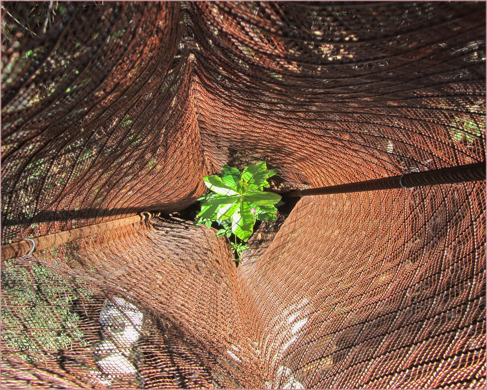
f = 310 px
Q1. Width of the green leaf at (243, 222) greater than 0.054 m? (yes/no)
A1. Yes

Q2. Next, the distance between the plant growing through net at (238, 203) and the green leaf at (243, 222).
A2. It's about 0.08 m.

Q3. What's the distance from my viewpoint to the plant growing through net?
A3. That's 1.22 m.

Q4. The plant growing through net width?
A4. I'd put it at 0.31 m.

